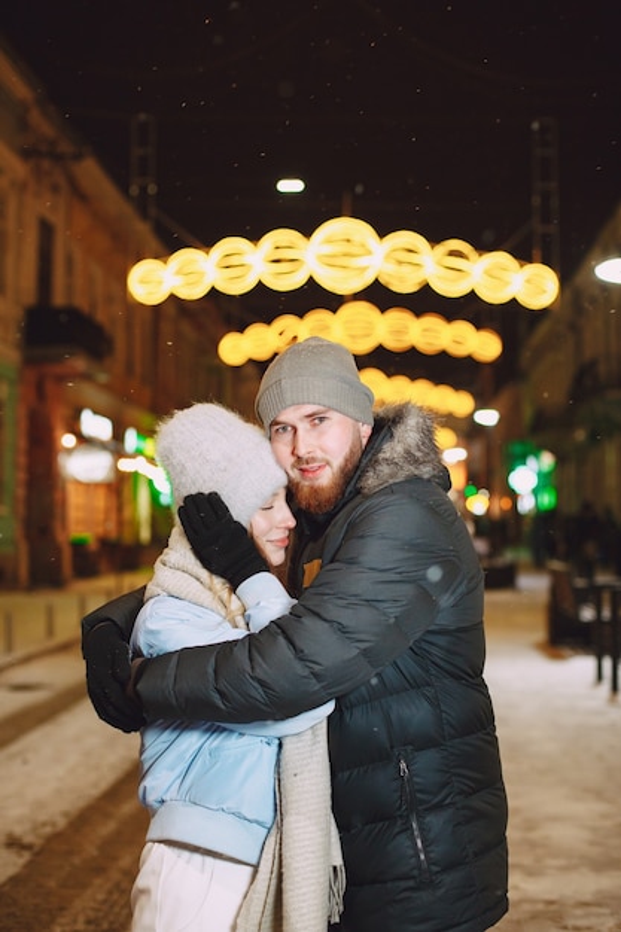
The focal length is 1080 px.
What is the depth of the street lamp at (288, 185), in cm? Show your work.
Opposite edges: (275, 186), (305, 185)
True size ~ 31.7 cm
Size in pixels = sqrt((305 - 275)**2 + (186 - 185)**2) = 30 px
Distance = focal length * true size / size in pixels = 1080 * 31.7 / 30 = 1141.2 cm
